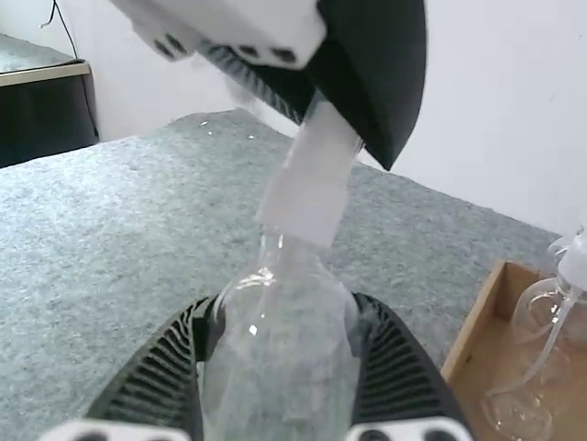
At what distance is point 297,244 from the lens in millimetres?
108

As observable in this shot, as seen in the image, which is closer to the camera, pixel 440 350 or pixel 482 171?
pixel 440 350

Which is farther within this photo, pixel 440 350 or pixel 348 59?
pixel 440 350

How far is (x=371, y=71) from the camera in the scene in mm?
78

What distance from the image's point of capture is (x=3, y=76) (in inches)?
39.40

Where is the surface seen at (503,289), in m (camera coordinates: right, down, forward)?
(0.160, 0.054, 0.329)

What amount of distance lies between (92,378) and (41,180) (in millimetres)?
306

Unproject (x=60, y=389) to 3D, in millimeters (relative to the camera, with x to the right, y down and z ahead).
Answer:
(-161, 112, 277)

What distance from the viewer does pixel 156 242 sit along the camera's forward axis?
0.402 metres

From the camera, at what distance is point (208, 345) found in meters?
0.111

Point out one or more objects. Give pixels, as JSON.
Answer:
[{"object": "clear bottle", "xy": [274, 367]}]

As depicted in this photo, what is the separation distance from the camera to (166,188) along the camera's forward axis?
478 mm

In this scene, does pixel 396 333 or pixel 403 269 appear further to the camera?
pixel 403 269

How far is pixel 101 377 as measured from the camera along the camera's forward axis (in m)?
0.284

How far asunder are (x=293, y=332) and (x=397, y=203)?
38.4 cm

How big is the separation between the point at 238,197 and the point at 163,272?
0.139 metres

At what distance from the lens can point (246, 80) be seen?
0.385ft
